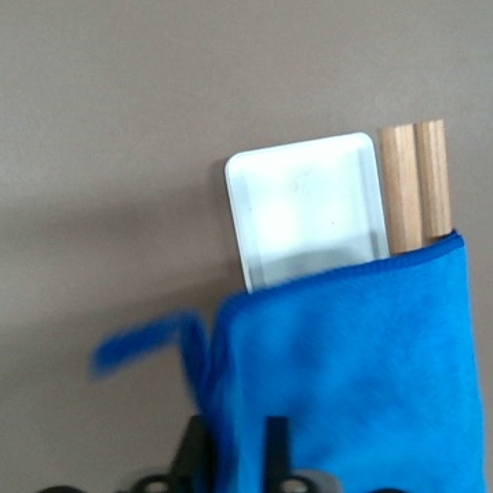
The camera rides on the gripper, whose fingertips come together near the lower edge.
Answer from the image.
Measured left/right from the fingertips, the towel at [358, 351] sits 3.9 cm to the right.
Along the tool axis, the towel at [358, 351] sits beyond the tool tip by 1.9 cm.
